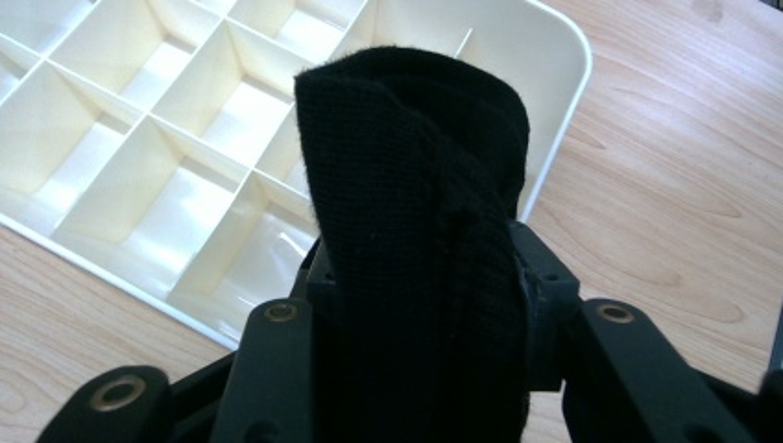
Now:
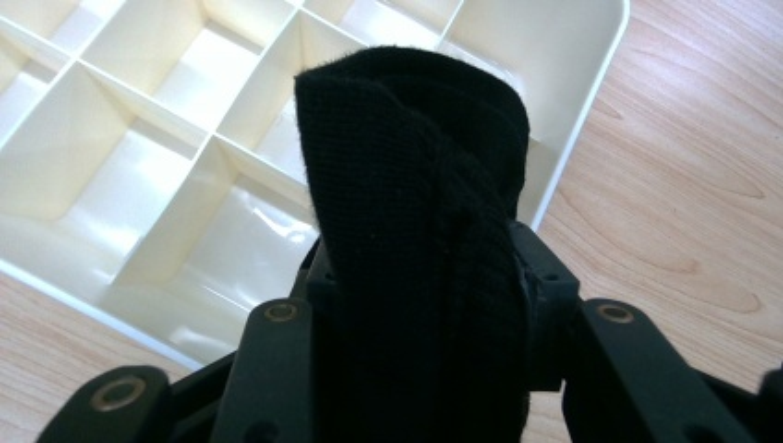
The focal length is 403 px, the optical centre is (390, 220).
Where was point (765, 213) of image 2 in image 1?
[743, 230]
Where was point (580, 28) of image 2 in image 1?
[555, 75]
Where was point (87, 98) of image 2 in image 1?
[152, 143]
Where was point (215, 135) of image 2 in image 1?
[254, 170]
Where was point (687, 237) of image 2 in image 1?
[670, 253]
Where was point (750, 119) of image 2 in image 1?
[724, 146]
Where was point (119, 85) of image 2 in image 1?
[179, 132]
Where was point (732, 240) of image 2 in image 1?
[712, 256]
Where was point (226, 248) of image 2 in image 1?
[258, 265]
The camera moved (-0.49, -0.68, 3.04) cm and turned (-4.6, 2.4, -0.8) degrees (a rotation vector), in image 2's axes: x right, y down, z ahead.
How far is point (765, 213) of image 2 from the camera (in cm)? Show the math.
Same point in image 1: (743, 230)
Lens distortion: small
Corrected for the turn = (743, 230) rotated by (4.6, -2.4, 0.8) degrees = (715, 202)
Disparity in x = 715 − 765 = -50 px
Pixels from centre = 715 − 390 = 325 px
Depth = (focal length × move right − pixels from centre × move ahead) / disparity = (403 × (-0.49) − 325 × 3.04) / (-50) = (-197.47 − 988) / (-50) = -1185.47 / (-50) = 23.7 cm
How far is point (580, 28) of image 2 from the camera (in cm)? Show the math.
Same point in image 1: (555, 75)
Lens distortion: small
Corrected for the turn = (555, 75) rotated by (4.6, -2.4, 0.8) degrees = (543, 42)
Disparity in x = 543 − 580 = -37 px
Pixels from centre = 543 − 390 = 153 px
Depth = (focal length × move right − pixels from centre × move ahead) / disparity = (403 × (-0.49) − 153 × 3.04) / (-37) = (-197.47 − 465.12) / (-37) = -662.59 / (-37) = 17.9 cm
